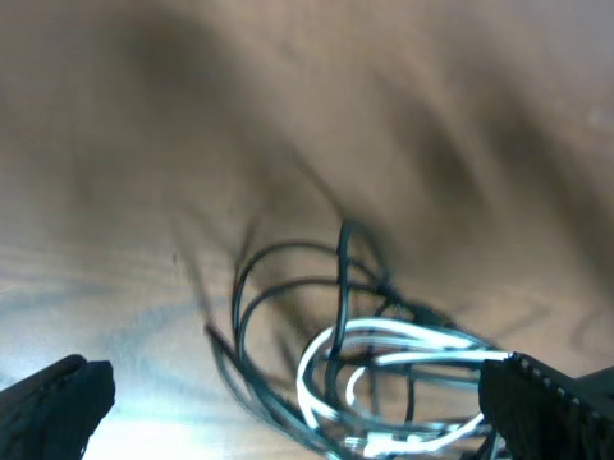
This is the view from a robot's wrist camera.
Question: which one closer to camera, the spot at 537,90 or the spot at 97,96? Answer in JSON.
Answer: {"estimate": "spot at 97,96"}

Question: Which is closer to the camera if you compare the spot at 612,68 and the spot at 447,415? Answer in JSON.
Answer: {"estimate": "spot at 447,415"}

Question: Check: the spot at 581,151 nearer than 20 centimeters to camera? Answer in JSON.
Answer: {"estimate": false}

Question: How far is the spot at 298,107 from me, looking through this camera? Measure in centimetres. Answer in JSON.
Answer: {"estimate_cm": 32.1}

